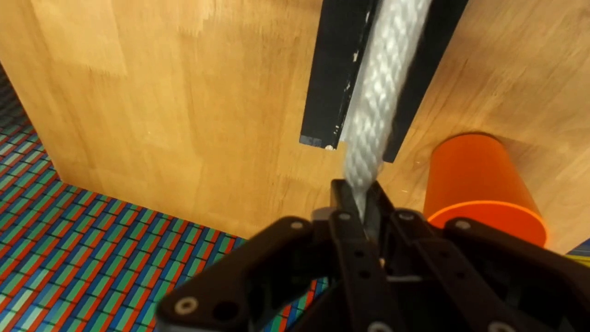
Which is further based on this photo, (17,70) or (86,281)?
(86,281)

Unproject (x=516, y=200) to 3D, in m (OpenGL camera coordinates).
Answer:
(0.134, -0.020, -0.206)

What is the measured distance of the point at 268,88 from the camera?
290 millimetres

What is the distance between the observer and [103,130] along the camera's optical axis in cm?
38.2

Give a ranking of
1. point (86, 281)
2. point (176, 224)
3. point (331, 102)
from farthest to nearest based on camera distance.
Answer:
point (176, 224) > point (86, 281) > point (331, 102)

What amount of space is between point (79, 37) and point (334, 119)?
9.72 inches

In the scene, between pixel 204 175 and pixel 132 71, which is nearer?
pixel 132 71

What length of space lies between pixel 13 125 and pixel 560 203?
48.66 inches

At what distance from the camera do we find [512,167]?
0.809 ft

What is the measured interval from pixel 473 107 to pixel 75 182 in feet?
1.636

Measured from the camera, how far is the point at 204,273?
0.096 meters

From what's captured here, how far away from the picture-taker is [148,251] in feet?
2.458

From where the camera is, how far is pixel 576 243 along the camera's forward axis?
329 mm

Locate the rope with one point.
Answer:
(383, 68)

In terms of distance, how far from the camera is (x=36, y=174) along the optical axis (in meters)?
0.854

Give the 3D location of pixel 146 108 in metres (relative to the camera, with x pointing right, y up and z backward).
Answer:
(-0.152, 0.060, -0.342)

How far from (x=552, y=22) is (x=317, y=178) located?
0.733 feet

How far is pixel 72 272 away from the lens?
701 millimetres
